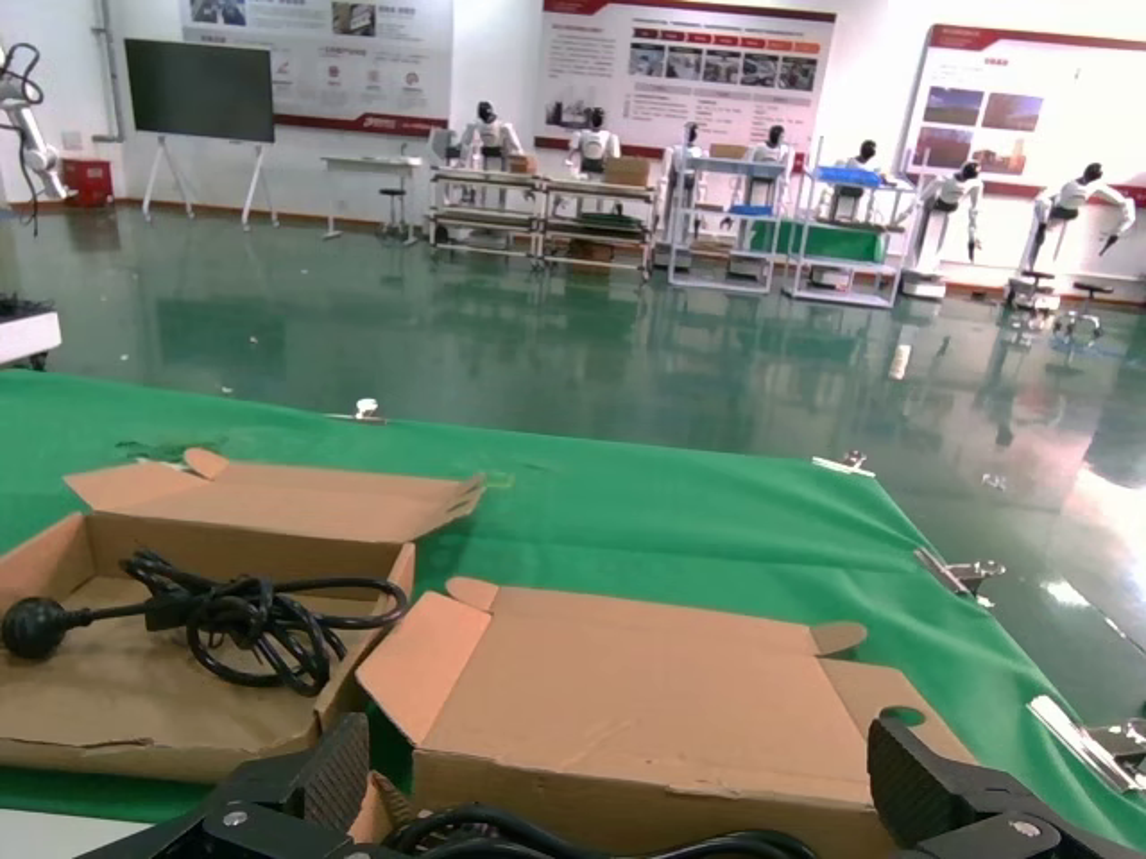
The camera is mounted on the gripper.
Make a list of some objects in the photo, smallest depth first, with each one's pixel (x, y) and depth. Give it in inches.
open cardboard box: [622, 727]; 14.6 in
black power cable: [298, 645]; 15.8 in
open cardboard box: [117, 697]; 15.9 in
metal binder clip: [962, 578]; 25.0 in
white humanoid robot: [946, 195]; 229.2 in
wall poster: [1034, 110]; 232.9 in
black stool: [1071, 326]; 237.1 in
black display screen: [176, 88]; 240.4 in
red box: [92, 181]; 243.1 in
wall poster: [384, 67]; 246.6 in
white humanoid robot: [487, 140]; 247.1 in
wall poster: [654, 67]; 250.2 in
white desk: [403, 167]; 255.2 in

